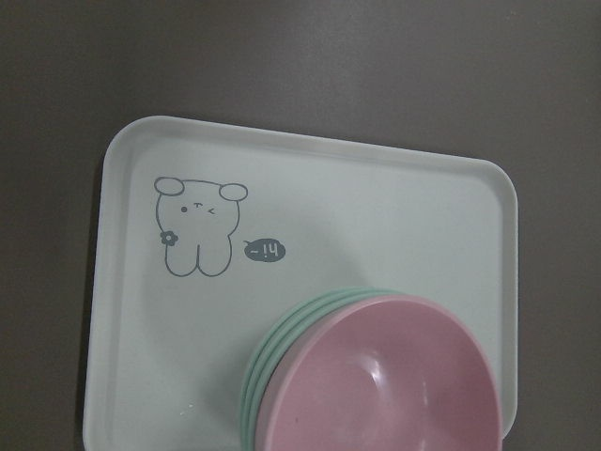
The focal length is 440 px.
Compute the depth of the spot at 370,370 in camera coordinates. Tell me briefly. Answer: Somewhere near 28.6 cm.
How far is the spot at 370,370 from the spot at 9,178? Tell me briefly. Answer: That's roughly 24.9 cm.
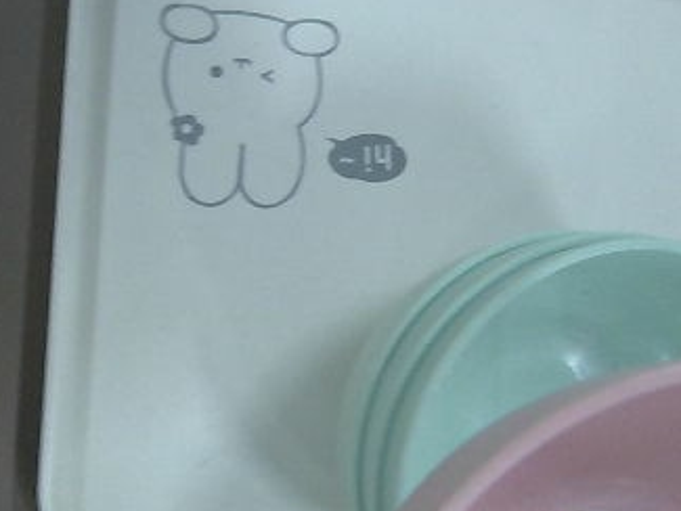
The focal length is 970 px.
Compute the depth of the spot at 669,179 in camera coordinates. Tell me briefly. Answer: Somewhere near 37.9 cm.
How far is the spot at 669,179 from the spot at 9,235? Tell me briefly. Answer: That's roughly 24.2 cm.
